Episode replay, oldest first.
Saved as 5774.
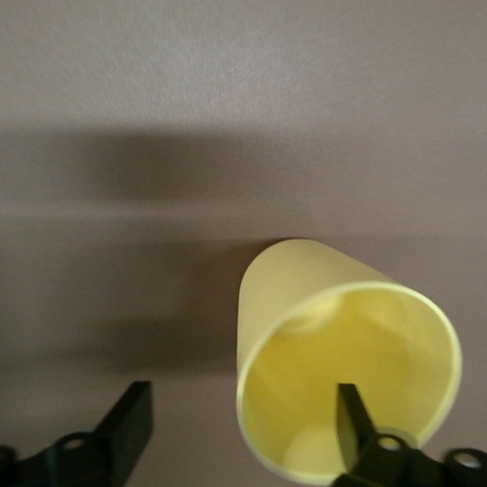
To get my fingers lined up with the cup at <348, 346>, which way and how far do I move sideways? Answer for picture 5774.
Right by 0.048m
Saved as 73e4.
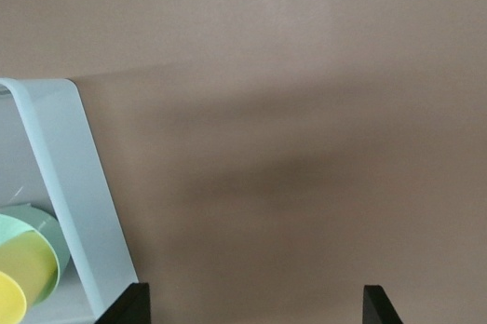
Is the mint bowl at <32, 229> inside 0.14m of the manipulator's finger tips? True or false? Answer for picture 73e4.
False
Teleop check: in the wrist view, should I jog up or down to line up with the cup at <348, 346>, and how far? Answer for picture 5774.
Up by 0.013m
